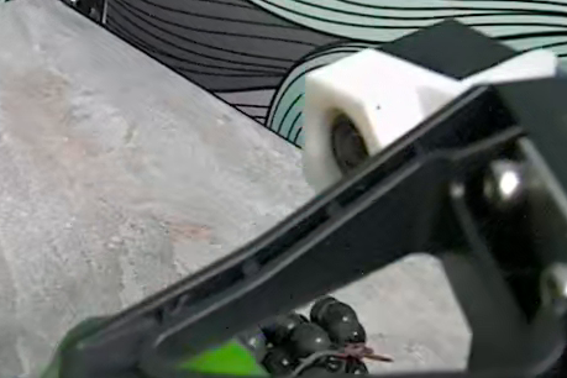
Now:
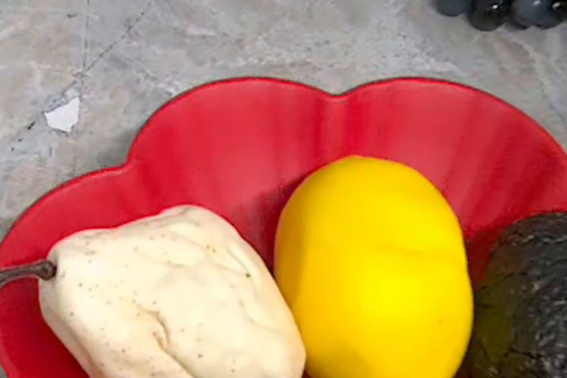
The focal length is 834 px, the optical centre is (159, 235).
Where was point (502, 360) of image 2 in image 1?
out of view
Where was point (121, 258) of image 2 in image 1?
out of view
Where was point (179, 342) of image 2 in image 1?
out of view
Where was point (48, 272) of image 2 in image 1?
out of view
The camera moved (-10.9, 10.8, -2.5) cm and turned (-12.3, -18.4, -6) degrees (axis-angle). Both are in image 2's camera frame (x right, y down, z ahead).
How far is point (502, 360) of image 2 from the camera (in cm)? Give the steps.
Same point in image 1: out of view, so can't triangulate
Estimated depth ≈ 25.8 cm
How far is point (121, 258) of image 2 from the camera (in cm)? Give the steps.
Same point in image 1: out of view, so can't triangulate
Estimated depth ≈ 23.6 cm
